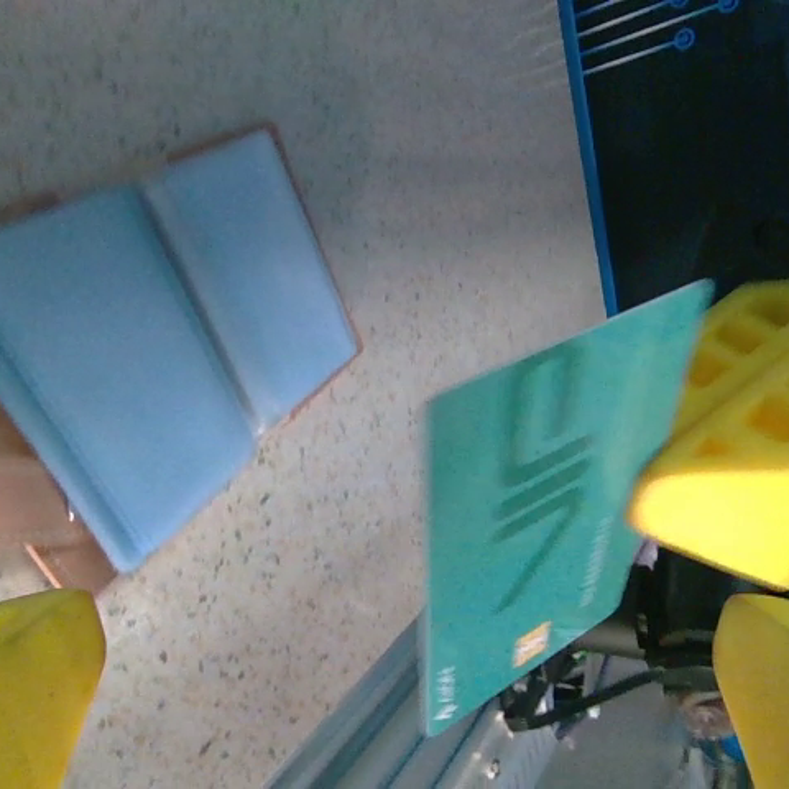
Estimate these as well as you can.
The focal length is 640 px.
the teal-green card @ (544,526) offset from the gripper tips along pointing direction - 20 mm.
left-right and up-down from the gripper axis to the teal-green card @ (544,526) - 24 mm right, 3 mm up.
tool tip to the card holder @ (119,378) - 126 mm.
